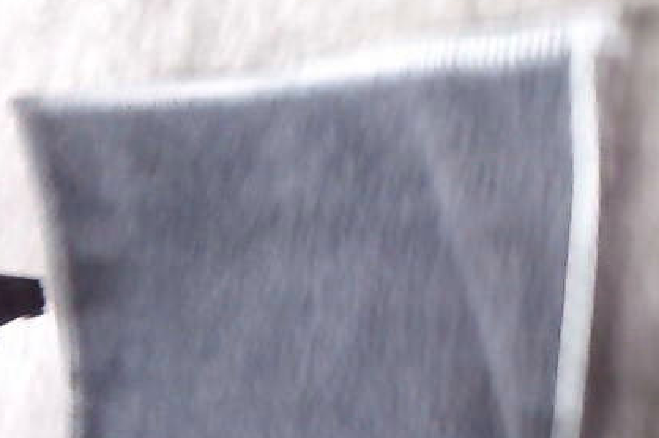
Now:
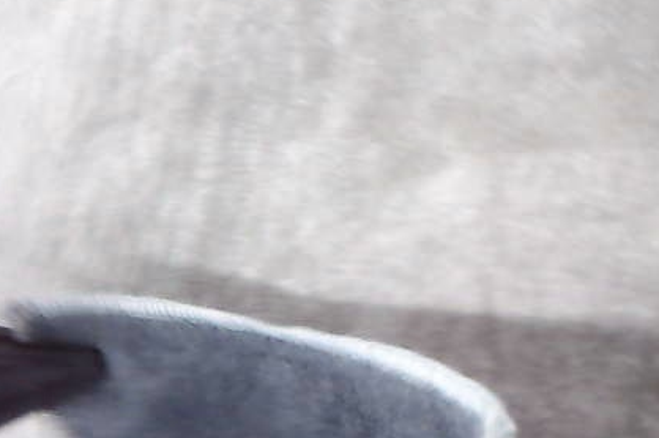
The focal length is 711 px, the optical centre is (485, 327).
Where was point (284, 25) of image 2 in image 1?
out of view
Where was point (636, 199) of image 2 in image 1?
out of view
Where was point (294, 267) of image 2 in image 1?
[280, 45]
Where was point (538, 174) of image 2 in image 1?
out of view
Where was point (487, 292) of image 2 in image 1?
[473, 1]
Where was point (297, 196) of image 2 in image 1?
out of view
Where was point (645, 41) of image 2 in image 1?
out of view
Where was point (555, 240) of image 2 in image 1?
out of view
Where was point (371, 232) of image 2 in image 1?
out of view
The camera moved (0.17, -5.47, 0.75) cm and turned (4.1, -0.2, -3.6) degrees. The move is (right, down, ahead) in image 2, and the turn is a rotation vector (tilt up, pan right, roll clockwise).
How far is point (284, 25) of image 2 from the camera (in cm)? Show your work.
In image 1: out of view, so can't triangulate
Depth ≈ 24.1 cm
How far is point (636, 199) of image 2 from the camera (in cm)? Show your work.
In image 1: out of view, so can't triangulate
Depth ≈ 14.0 cm
